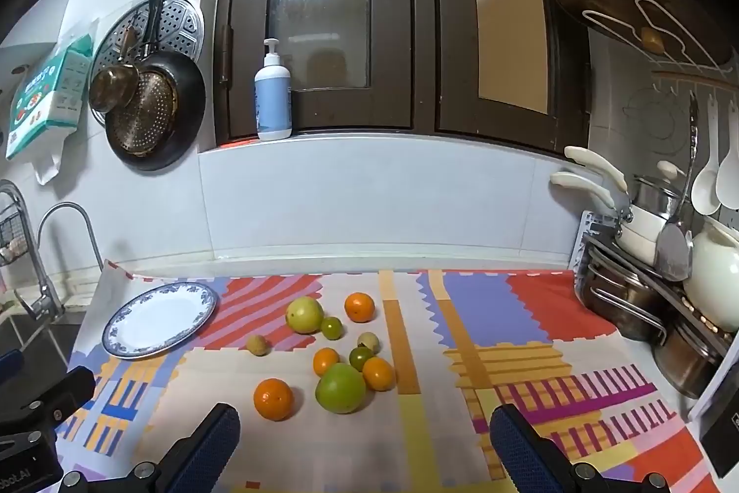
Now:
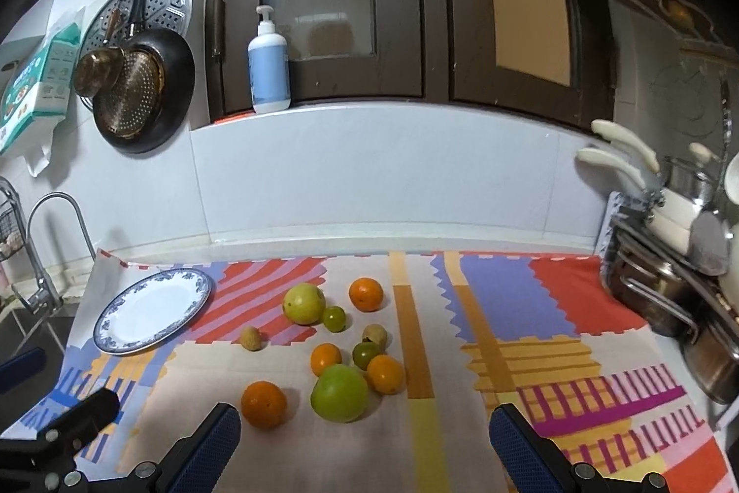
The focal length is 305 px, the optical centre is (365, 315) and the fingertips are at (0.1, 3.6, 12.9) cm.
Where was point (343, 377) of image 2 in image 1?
[344, 374]
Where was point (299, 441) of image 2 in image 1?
[305, 430]
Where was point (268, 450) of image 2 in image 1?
[278, 438]
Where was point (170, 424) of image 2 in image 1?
[183, 420]
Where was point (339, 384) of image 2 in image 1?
[341, 380]
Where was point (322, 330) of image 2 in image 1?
[321, 338]
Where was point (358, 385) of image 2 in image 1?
[357, 381]
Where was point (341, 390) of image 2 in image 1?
[342, 385]
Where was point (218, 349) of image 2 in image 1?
[226, 354]
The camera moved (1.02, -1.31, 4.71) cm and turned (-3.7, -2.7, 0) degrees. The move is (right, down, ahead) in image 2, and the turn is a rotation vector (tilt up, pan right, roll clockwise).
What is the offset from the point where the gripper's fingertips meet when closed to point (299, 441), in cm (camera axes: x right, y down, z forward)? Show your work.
In image 1: (305, 430)
Lens distortion: small
Corrected for the turn = (305, 430) rotated by (3.7, 2.7, 0) degrees = (321, 407)
Disparity in y = 407 - 441 = -34 px
Pixels from centre = 407 - 315 = 92 px
Depth = (focal length * move down - pixels from centre * move ahead) / disparity = (305 * (-1.31) - 92 * 4.71) / (-34) = (-399.55 - 433.32) / (-34) = -832.87 / (-34) = 24.5 cm
Right of the camera ≈ -5.7 cm
Down from the camera ≈ 11.1 cm
From the fingertips = (right, down, depth) - fingertips = (-5.7, 11.1, 24.5) - (0.1, 3.6, 12.9) = (-5.8, 7.5, 11.6) cm
Is that point where the fingertips would close? no
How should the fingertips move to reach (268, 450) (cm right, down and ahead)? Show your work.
In image 1: (278, 438)
Lens distortion: too large to triangulate
Depth by eye ≈ 23.0 cm
Right of the camera ≈ -8.2 cm
Down from the camera ≈ 11.4 cm
From the fingertips = (right, down, depth) - fingertips = (-8.2, 11.4, 23.0) - (0.1, 3.6, 12.9) = (-8.3, 7.8, 10.1) cm
Is that point where the fingertips would close? no
